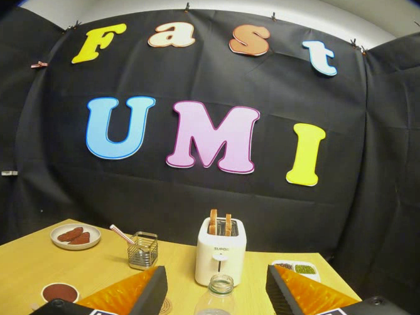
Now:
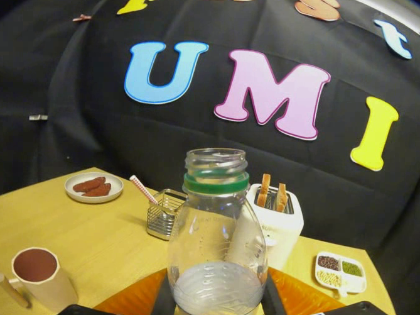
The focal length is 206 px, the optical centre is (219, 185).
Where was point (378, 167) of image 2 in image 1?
[314, 182]
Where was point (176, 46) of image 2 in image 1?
[128, 102]
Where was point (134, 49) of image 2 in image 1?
[90, 105]
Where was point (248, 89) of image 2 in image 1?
[192, 138]
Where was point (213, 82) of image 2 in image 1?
[162, 133]
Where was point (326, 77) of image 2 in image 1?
[256, 115]
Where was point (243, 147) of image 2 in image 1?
[194, 188]
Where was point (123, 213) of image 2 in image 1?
[106, 255]
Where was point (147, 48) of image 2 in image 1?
[103, 104]
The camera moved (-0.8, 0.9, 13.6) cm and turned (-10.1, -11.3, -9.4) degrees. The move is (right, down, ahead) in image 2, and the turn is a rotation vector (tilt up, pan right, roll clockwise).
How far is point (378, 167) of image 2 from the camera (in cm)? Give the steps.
In image 1: (314, 182)
Lens distortion: too large to triangulate
Estimated depth ~ 58.4 cm
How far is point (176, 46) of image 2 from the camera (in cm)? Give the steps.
In image 1: (128, 102)
Lens distortion: too large to triangulate
Estimated depth ~ 58.7 cm
